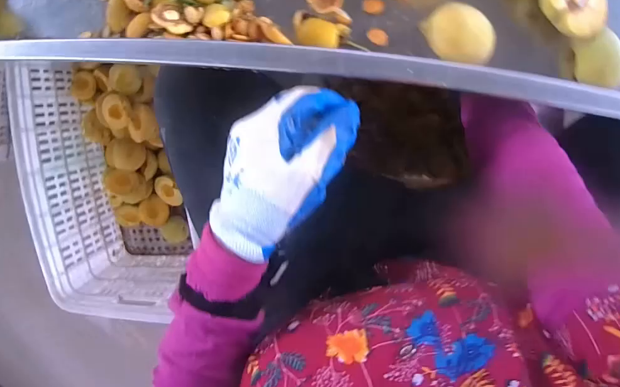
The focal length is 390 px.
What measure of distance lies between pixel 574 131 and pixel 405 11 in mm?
317

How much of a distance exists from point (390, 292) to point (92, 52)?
34.3 centimetres

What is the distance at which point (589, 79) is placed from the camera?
0.937ft

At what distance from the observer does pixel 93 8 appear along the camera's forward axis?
35.0 cm

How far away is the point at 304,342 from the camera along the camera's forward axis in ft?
0.89

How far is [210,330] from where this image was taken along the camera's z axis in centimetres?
27.0

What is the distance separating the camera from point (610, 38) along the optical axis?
0.871 feet

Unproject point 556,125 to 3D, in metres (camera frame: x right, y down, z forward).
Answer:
(0.336, -0.079, 0.444)

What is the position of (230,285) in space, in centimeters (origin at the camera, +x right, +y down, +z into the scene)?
(-5.4, 6.5, 26.1)

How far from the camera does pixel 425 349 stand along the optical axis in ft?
0.78

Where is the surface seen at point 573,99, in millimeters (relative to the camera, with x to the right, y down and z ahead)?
(234, -72, 275)

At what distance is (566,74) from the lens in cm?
32.4

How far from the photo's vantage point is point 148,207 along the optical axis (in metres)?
0.81

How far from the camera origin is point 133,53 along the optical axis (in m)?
0.30
